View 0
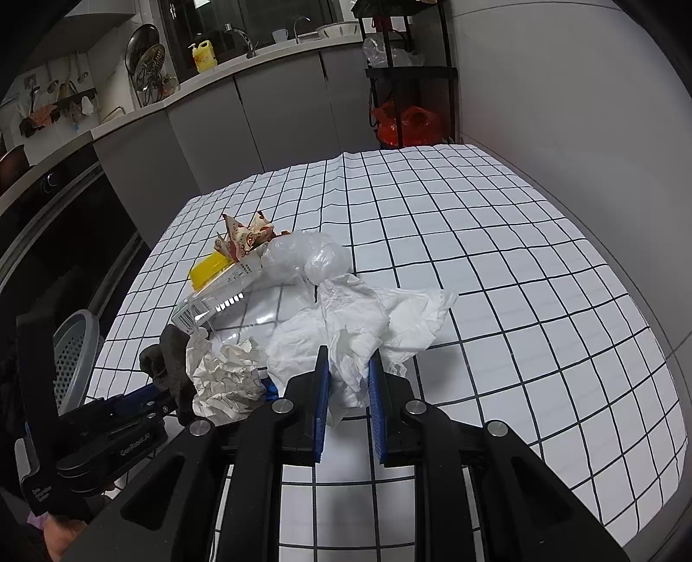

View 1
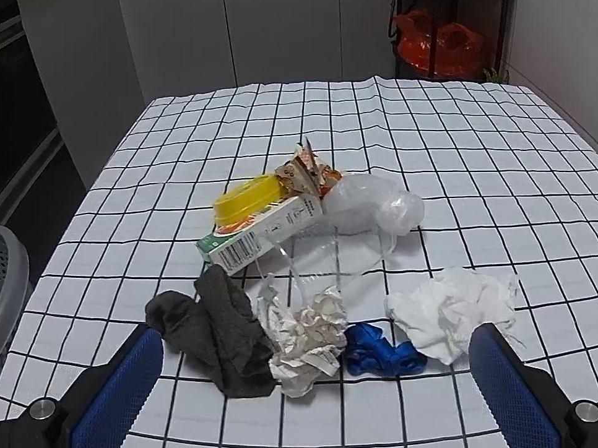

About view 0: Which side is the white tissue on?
Left
